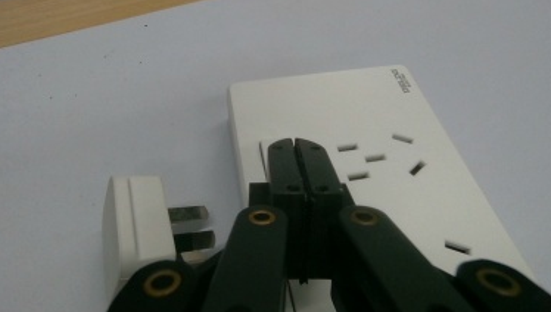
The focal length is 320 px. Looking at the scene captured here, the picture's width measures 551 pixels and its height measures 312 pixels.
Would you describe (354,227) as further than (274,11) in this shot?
No

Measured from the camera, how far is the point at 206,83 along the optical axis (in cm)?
17.5

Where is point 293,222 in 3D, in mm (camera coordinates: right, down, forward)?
(4, 16, 79)

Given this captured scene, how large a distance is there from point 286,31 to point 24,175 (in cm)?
16.3

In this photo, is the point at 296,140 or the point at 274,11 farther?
the point at 274,11

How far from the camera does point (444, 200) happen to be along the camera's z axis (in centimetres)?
11.7

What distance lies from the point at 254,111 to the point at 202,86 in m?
0.054

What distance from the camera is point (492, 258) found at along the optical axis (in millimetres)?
106

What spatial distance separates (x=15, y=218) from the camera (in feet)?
0.424

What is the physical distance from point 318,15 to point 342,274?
0.186 meters

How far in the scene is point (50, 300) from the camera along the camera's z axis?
114 millimetres

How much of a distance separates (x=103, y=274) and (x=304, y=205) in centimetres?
9.0

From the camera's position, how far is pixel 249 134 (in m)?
0.128

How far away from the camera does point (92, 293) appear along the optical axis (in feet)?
0.381

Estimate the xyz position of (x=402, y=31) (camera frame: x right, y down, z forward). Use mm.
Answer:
(82, -81, 208)

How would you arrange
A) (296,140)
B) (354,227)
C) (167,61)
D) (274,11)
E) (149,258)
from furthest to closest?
(274,11), (167,61), (296,140), (149,258), (354,227)

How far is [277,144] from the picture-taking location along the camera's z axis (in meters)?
0.109

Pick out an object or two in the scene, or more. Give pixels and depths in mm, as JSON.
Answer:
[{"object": "white plug", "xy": [136, 225], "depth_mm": 96}]
